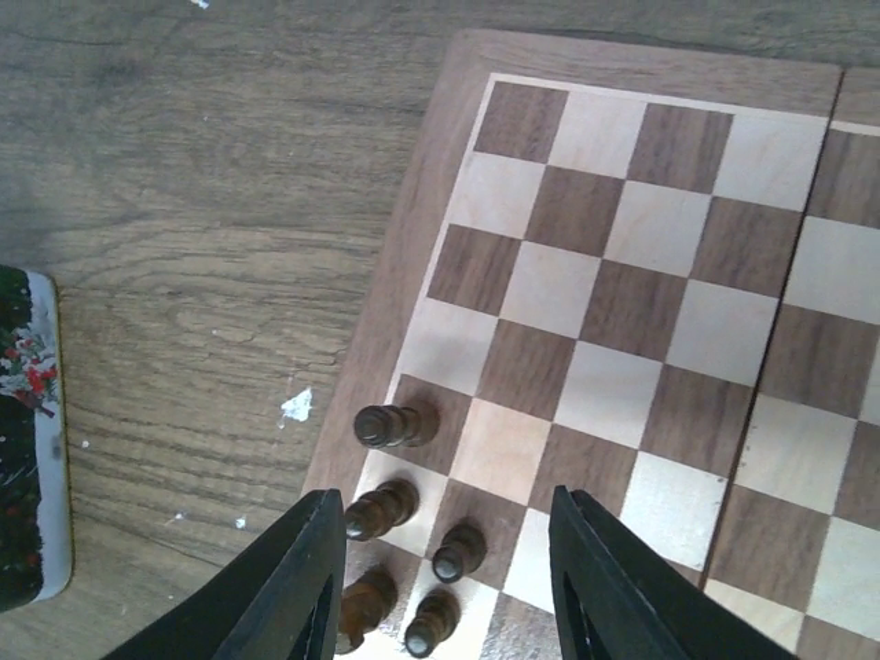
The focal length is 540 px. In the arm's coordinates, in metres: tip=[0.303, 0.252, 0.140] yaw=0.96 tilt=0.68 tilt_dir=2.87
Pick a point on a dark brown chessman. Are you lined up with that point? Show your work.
Dark brown chessman: pixel (387, 508)
Where the gripper would land if it went straight down: (520, 481)
Error right in the picture ≈ -0.040 m
Error up in the picture ≈ -0.007 m
Picture right, in the arm's axes = (cos(yaw), sin(yaw)) = (cos(0.96), sin(0.96)) = (0.574, 0.819)
Picture up, in the arm's axes = (-sin(yaw), cos(yaw)) = (-0.819, 0.574)
Move = error right × picture right + error up × picture up = -0.040 × (0.574, 0.819) + (-0.007) × (-0.819, 0.574) = (-0.017, -0.037) m
Target = tip + move = (0.303, 0.252) + (-0.017, -0.037) = (0.286, 0.215) m
Distance to move = √((-0.017)² + (-0.037)²) = 0.041 m
Lined up (within 0.02 m)? 0.041 ≥ 0.02, so no
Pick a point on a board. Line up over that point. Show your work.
Board: pixel (579, 289)
Where the gripper would land if it went straight down: (520, 481)
Error right in the picture ≈ 0.023 m
Error up in the picture ≈ 0.068 m
Picture right, in the arm's axes = (cos(yaw), sin(yaw)) = (cos(0.96), sin(0.96)) = (0.574, 0.819)
Picture up, in the arm's axes = (-sin(yaw), cos(yaw)) = (-0.819, 0.574)
Move = error right × picture right + error up × picture up = 0.023 × (0.574, 0.819) + 0.068 × (-0.819, 0.574) = (-0.042, 0.058) m
Target = tip + move = (0.303, 0.252) + (-0.042, 0.058) = (0.261, 0.310) m
Distance to move = √((-0.042)² + 0.058²) = 0.072 m
Lined up before moving (within 0.02 m)? 0.072 ≥ 0.02, so no
